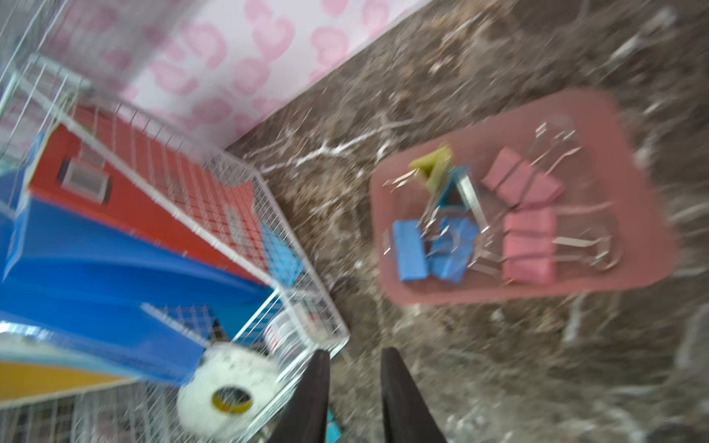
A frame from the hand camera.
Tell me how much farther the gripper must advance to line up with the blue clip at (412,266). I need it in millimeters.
About 120 mm.
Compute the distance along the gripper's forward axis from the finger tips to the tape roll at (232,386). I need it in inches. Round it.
About 4 in.
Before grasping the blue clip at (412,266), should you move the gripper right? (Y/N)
Y.
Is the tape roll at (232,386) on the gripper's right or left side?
Left.
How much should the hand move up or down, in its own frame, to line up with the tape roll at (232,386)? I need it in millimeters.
Down: 183 mm.
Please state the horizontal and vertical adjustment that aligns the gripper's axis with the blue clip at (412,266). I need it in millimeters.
Right: 52 mm; down: 44 mm.
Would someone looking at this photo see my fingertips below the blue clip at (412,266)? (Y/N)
Y.
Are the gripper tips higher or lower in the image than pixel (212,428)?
Higher.
